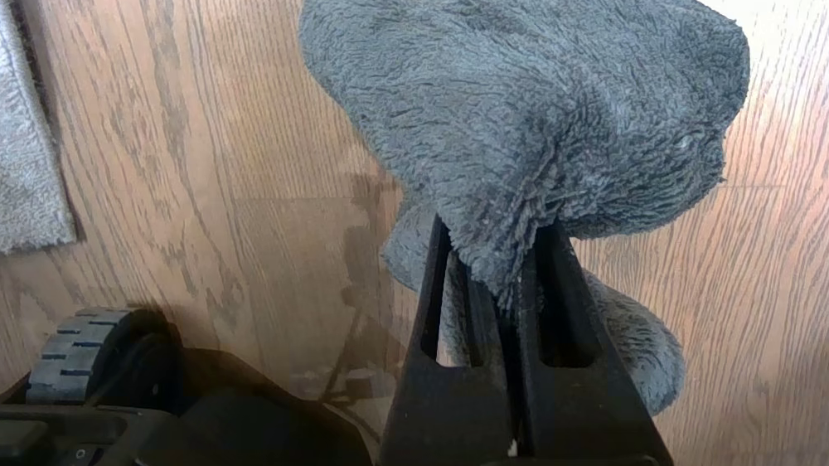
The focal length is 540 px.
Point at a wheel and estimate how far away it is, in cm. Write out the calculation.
Position in the image: (107, 356)
Opposite edges: (41, 355), (176, 358)
Size in the image = sqrt((176 - 41)^2 + (358 - 355)^2) = 135 px
Real size: about 11.5 cm
Distance = focal length * real size / size in the image = 540 * 11.5 / 135 = 46.0 cm
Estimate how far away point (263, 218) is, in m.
0.503
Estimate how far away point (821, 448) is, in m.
0.555
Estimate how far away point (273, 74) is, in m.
0.454
